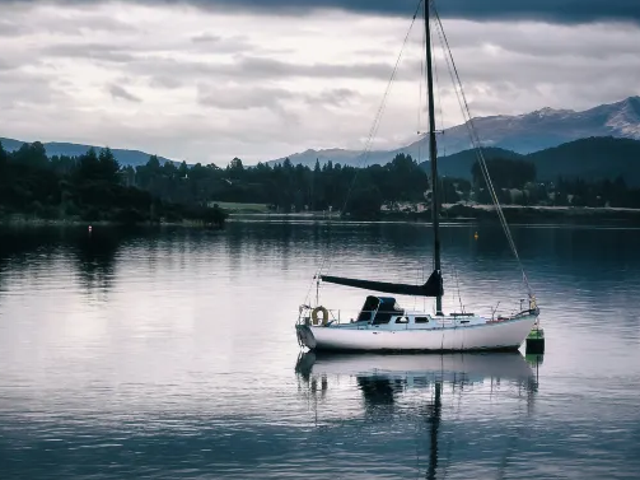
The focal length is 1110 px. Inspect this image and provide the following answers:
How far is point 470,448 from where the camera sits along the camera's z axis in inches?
2054

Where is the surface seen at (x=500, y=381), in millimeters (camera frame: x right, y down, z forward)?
(11197, 8758, 69210)

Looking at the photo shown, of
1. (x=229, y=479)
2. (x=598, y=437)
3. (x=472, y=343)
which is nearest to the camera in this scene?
(x=229, y=479)

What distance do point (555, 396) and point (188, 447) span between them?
79.9 feet

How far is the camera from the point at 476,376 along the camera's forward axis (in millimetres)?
70574

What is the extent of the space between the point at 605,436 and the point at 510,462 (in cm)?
754

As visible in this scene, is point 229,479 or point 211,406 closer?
point 229,479

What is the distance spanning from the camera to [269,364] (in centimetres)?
7484

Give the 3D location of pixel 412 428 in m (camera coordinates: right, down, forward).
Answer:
(4.69, 9.50, 56.32)

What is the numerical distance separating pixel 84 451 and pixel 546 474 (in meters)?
20.3

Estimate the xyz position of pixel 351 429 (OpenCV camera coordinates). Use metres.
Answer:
(1.58, 9.44, 55.51)

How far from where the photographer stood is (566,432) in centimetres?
5532

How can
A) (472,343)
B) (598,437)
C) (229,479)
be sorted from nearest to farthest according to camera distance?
(229,479) → (598,437) → (472,343)

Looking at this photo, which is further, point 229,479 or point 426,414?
point 426,414

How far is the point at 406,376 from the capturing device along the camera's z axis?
70.2m

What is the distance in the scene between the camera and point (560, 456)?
50588 millimetres

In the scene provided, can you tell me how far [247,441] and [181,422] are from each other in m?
5.24

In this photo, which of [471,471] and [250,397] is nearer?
[471,471]

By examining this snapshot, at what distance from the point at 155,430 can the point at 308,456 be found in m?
8.54

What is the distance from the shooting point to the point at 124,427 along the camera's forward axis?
5489 centimetres

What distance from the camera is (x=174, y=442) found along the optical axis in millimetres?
51632

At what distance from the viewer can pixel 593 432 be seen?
55326 mm

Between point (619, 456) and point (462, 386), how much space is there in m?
17.2
